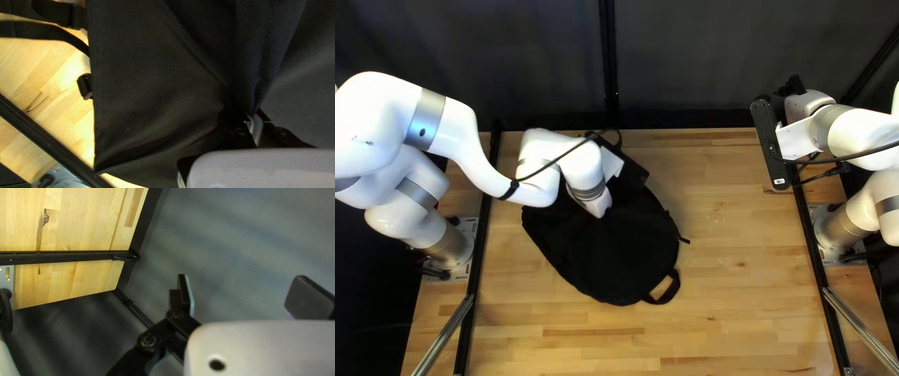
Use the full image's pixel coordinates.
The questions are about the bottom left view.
The scene depth at the spot at 254,219 is 20 inches.
The scene depth at the blurred grey curtain located at 227,239 is 22 inches.
From the viewpoint of this photo, the spot at 264,297 is 20 inches away.
Measured from the camera, the spot at 64,355 is 24 inches away.
Ranking the spot at 92,286 and the spot at 280,218 by depth, the farther comes out as the spot at 92,286.
Of the spot at 91,269 and the spot at 203,296, the camera is closer to the spot at 91,269.
